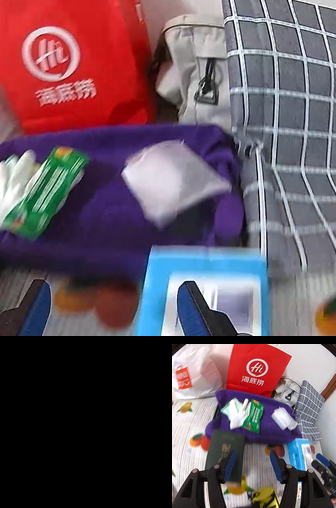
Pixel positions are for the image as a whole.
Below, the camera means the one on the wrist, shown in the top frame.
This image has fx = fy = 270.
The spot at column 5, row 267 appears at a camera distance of 25.2 cm.
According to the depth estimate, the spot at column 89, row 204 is 31.7 cm from the camera.
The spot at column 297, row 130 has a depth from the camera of 29.3 cm.
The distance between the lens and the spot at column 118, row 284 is 23.7 cm.
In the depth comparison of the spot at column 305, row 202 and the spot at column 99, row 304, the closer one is the spot at column 99, row 304.
